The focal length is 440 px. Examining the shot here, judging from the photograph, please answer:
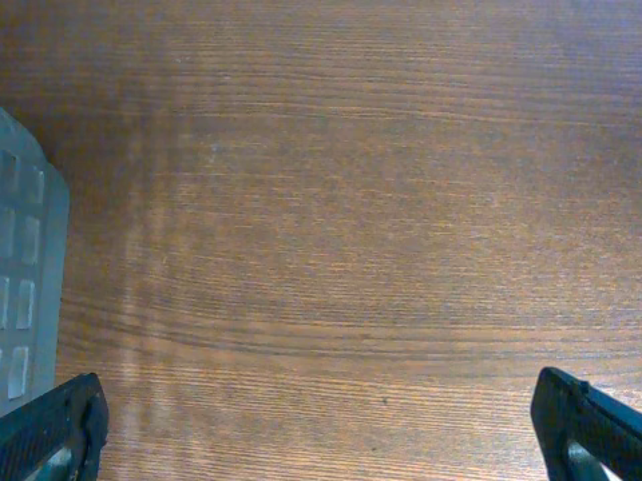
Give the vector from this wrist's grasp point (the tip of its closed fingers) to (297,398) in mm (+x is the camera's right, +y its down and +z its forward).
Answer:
(-14, 65, 176)

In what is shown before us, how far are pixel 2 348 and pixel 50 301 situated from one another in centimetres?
5.4

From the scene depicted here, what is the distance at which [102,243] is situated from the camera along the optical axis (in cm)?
30.1

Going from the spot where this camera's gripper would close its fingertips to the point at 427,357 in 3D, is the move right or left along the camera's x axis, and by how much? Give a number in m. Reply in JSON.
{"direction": "right", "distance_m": 0.067}

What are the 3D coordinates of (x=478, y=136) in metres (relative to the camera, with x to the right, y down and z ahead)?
(0.109, -0.072, 0.299)

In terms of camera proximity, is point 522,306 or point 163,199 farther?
point 163,199

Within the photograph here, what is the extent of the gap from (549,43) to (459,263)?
17.7 cm

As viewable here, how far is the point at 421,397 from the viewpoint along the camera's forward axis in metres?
0.266

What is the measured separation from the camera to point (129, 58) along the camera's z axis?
1.088 ft

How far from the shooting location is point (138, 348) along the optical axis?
28.4 cm

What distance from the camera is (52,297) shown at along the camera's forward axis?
285 millimetres

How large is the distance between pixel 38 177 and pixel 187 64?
133mm

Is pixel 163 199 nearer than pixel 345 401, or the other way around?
pixel 345 401

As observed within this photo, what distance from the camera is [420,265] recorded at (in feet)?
0.929

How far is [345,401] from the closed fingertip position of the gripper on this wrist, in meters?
0.186

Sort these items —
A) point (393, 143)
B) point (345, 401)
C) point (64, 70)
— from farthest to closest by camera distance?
point (64, 70), point (393, 143), point (345, 401)

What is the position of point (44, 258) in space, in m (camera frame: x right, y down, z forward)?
(-0.177, 0.012, 0.277)

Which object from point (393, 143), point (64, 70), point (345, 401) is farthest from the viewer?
point (64, 70)

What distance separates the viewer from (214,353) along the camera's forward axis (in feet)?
0.920

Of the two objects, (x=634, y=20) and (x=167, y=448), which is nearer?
(x=167, y=448)

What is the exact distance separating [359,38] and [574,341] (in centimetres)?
25.5

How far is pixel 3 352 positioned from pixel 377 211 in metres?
0.232

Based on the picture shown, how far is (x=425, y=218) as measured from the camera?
28.9 centimetres

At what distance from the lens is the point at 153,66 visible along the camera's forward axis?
0.329 meters

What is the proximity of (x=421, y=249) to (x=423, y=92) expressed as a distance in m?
0.114

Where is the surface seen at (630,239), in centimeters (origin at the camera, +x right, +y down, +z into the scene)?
(20.0, 0.0, 27.7)

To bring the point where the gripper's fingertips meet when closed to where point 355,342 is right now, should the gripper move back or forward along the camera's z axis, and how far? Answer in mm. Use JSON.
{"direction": "forward", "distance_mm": 181}
